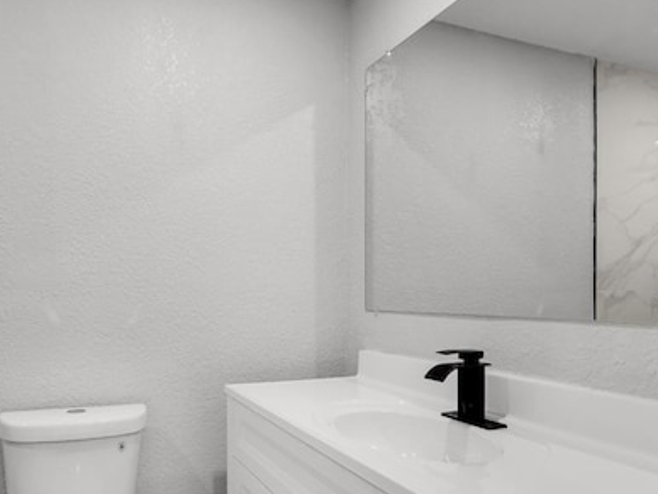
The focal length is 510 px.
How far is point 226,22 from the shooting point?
180 cm

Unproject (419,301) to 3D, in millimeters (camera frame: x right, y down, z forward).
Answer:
(268, 172, 1639)

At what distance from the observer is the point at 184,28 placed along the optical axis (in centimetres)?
173

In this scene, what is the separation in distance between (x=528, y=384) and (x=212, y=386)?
97 centimetres

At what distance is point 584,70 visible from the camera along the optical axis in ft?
4.05

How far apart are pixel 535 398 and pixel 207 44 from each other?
4.78ft

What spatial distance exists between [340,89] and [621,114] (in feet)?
3.50

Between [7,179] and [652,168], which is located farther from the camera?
[7,179]

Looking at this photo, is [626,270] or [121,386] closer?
[626,270]

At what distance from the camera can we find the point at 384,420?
1371mm

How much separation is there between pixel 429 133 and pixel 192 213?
0.79 m

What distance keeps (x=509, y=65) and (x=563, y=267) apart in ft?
1.78

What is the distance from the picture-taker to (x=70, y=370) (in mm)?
1454

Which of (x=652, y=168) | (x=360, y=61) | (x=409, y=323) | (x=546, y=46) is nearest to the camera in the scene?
(x=652, y=168)

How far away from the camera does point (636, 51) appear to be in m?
1.15

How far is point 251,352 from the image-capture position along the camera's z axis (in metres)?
1.75

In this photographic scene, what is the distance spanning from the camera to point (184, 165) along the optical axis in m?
1.68

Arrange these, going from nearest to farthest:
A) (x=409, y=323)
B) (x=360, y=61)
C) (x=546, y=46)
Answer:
(x=546, y=46), (x=409, y=323), (x=360, y=61)

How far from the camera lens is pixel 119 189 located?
5.17 ft

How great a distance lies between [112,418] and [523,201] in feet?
4.05

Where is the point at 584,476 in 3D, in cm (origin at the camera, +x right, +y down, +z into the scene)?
(42, 39, 92)

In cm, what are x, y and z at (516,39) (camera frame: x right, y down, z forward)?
(45, -51, 142)

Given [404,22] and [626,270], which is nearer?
[626,270]
